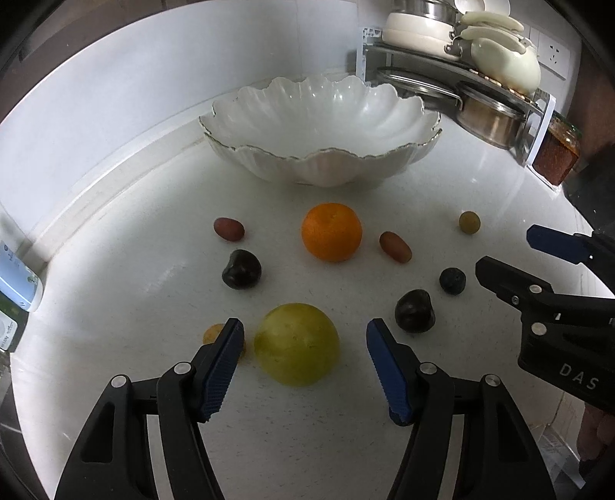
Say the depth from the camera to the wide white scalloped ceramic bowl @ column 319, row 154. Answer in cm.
Approximately 14.9 cm.

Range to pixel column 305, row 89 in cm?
Close to 30.8 cm.

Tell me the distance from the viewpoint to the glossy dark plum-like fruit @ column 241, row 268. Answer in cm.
The glossy dark plum-like fruit @ column 241, row 268 sits about 15.9 cm away.

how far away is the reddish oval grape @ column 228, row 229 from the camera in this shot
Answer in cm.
The depth is 19.2 cm.

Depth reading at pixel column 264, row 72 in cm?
Somewhere near 32.2 cm.

